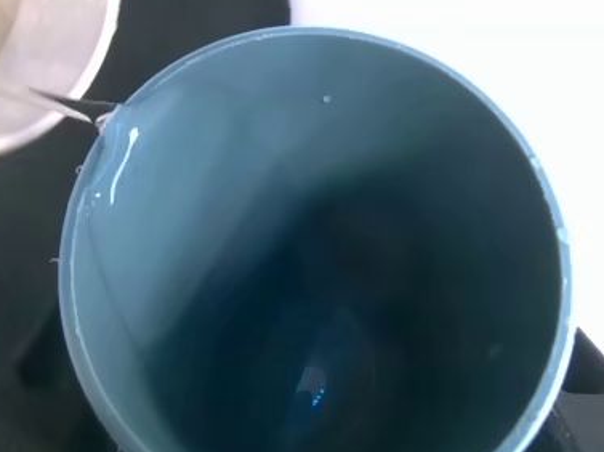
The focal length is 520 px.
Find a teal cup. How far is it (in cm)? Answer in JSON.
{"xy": [316, 278], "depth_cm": 13.3}
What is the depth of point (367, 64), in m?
0.085
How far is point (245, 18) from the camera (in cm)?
33.4
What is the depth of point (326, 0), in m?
0.382
